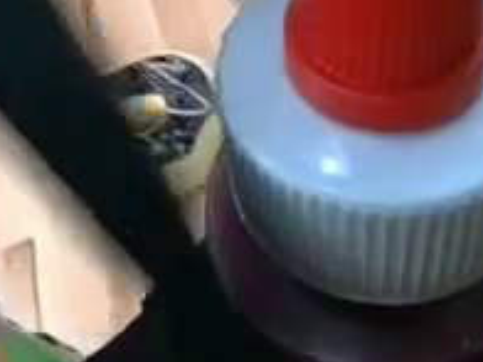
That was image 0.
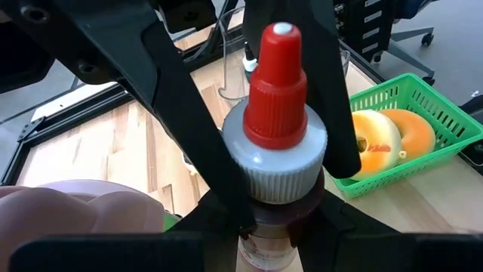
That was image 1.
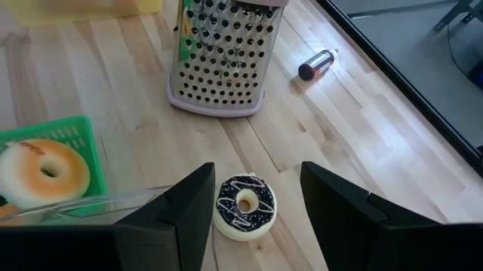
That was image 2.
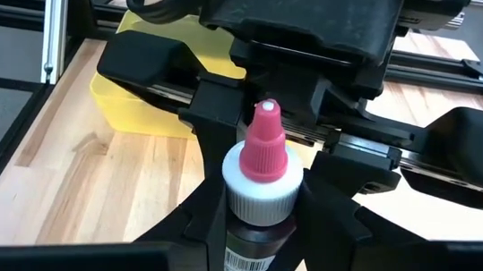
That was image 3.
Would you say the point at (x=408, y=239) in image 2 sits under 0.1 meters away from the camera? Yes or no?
Yes.
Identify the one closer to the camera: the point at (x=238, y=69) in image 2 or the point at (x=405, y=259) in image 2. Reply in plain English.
Out of the point at (x=238, y=69) in image 2 and the point at (x=405, y=259) in image 2, closest to the camera is the point at (x=405, y=259) in image 2.
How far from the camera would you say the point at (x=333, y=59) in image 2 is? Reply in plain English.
The camera is separated from the point at (x=333, y=59) in image 2 by 0.492 meters.
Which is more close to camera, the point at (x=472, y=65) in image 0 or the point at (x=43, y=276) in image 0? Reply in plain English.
When the point at (x=472, y=65) in image 0 and the point at (x=43, y=276) in image 0 are compared by distance to the camera, the closer is the point at (x=472, y=65) in image 0.
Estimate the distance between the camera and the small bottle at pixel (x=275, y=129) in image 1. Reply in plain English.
The small bottle at pixel (x=275, y=129) in image 1 appears at a camera distance of 0.054 meters.
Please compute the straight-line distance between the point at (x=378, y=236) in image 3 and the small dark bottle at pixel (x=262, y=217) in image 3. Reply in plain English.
The straight-line distance between the point at (x=378, y=236) in image 3 and the small dark bottle at pixel (x=262, y=217) in image 3 is 0.037 meters.
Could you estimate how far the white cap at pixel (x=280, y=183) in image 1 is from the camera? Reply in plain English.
The distance between the lens and the white cap at pixel (x=280, y=183) in image 1 is 0.058 meters.
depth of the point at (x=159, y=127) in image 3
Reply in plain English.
The camera is separated from the point at (x=159, y=127) in image 3 by 0.349 meters.
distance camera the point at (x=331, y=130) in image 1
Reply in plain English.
The camera is separated from the point at (x=331, y=130) in image 1 by 0.063 meters.
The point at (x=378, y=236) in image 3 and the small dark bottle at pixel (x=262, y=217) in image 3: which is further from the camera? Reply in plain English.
Measured from the camera, the farther of the point at (x=378, y=236) in image 3 and the small dark bottle at pixel (x=262, y=217) in image 3 is the small dark bottle at pixel (x=262, y=217) in image 3.
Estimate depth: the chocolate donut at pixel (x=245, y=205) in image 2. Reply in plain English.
The chocolate donut at pixel (x=245, y=205) in image 2 appears at a camera distance of 0.310 meters.
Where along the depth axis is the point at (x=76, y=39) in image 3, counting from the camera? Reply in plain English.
The camera depth at the point at (x=76, y=39) in image 3 is 0.440 meters.
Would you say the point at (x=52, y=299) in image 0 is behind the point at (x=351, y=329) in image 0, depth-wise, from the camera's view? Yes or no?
Yes.
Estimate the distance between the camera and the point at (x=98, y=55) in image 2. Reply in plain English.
The distance between the camera and the point at (x=98, y=55) in image 2 comes out to 0.402 meters.
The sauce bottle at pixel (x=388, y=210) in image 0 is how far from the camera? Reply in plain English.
The distance between the lens and the sauce bottle at pixel (x=388, y=210) in image 0 is 0.054 meters.
